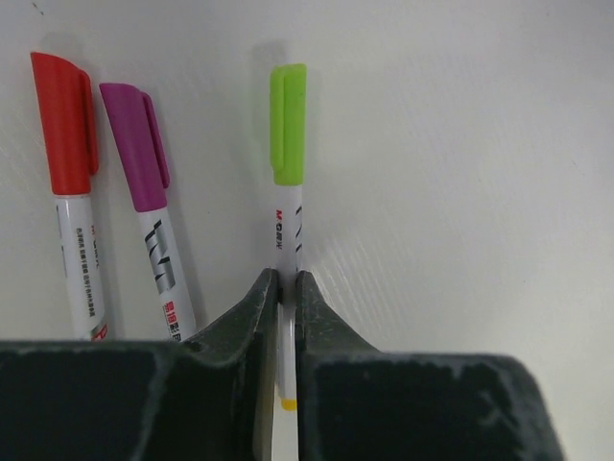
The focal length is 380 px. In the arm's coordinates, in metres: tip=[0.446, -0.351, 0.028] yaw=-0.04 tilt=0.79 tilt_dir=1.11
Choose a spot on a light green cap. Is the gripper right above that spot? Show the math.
Light green cap: pixel (289, 79)
Spot straight below the gripper: (298, 273)
Gap right in the image ~ -0.011 m
Gap up in the image ~ 0.074 m
Image right, in the arm's axes = (cos(yaw), sin(yaw)) = (cos(-0.04), sin(-0.04)) = (0.999, -0.040)
Image up, in the arm's axes = (-sin(yaw), cos(yaw)) = (0.040, 0.999)
Move = gap right * image right + gap up * image up = -0.011 * (0.999, -0.040) + 0.074 * (0.040, 0.999) = (-0.008, 0.074) m
New position = tip + move = (0.446, -0.351) + (-0.008, 0.074) = (0.438, -0.277) m
Length of the move = sqrt((-0.008)**2 + 0.074**2) = 0.074 m
Lined up (within 0.02 m)? 0.074 >= 0.02, so no
